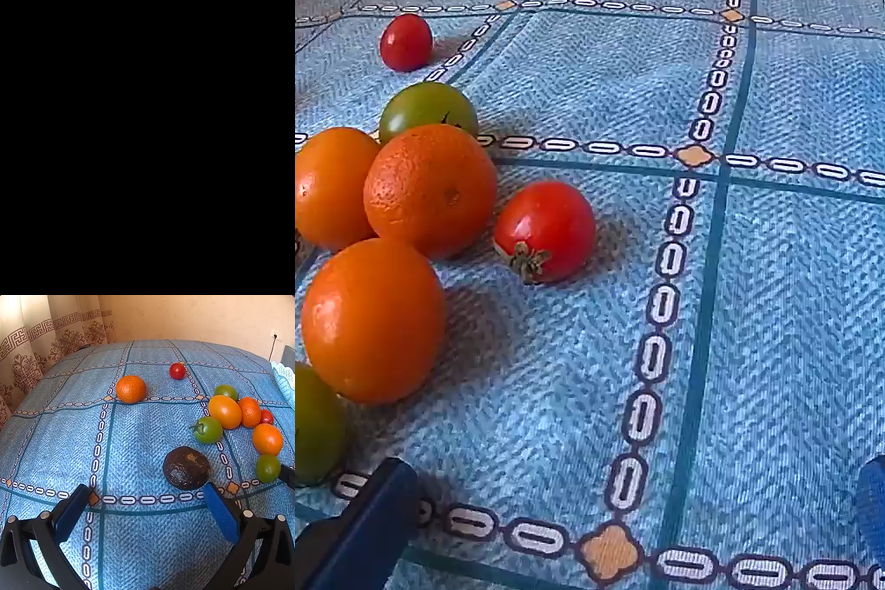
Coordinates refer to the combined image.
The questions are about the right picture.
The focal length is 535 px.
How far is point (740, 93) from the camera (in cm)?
19.8
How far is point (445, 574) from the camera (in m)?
0.100
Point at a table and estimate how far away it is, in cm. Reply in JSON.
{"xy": [814, 353], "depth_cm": 13.1}
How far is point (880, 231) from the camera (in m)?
0.153
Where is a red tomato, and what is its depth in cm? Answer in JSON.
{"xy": [546, 232], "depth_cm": 13.2}
